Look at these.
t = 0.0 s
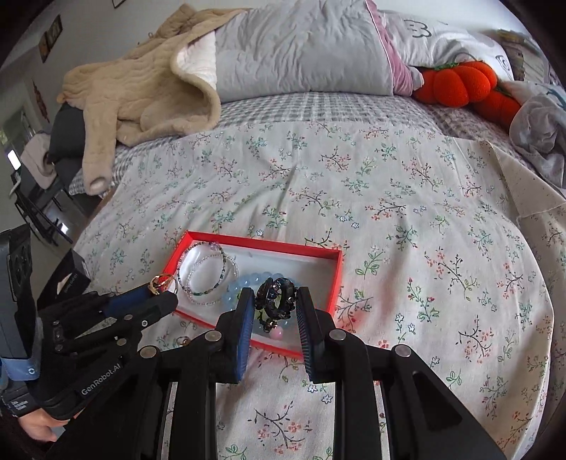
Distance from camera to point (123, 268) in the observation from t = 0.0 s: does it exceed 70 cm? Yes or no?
No
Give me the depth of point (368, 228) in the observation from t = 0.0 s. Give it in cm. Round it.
Looks like 25 cm.
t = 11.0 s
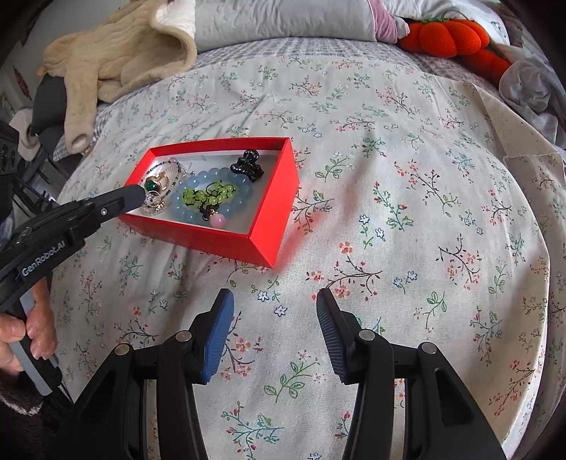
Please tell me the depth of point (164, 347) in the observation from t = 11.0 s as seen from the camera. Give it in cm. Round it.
Maybe 7 cm.
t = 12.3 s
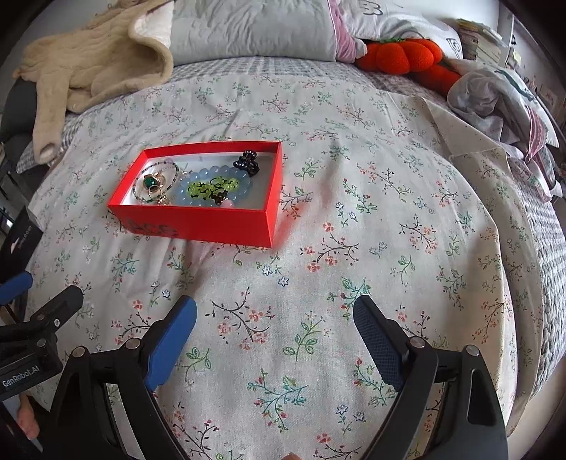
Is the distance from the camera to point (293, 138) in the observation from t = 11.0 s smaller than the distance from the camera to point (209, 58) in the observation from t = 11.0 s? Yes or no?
Yes
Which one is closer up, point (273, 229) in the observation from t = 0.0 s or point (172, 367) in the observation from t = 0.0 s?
The nearer one is point (172, 367) in the observation from t = 0.0 s.
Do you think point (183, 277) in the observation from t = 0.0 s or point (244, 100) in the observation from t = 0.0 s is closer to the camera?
It looks like point (183, 277) in the observation from t = 0.0 s is nearer.
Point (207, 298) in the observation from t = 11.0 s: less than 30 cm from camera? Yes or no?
Yes
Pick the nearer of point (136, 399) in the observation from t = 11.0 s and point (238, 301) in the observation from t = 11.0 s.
That's point (136, 399) in the observation from t = 11.0 s.
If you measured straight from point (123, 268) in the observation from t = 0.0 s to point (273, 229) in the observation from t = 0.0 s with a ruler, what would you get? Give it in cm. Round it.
Around 27 cm.
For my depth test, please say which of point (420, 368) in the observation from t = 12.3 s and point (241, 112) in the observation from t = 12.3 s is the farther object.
It would be point (241, 112) in the observation from t = 12.3 s.
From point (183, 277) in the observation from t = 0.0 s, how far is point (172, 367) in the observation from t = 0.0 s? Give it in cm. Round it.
Estimated: 18 cm.
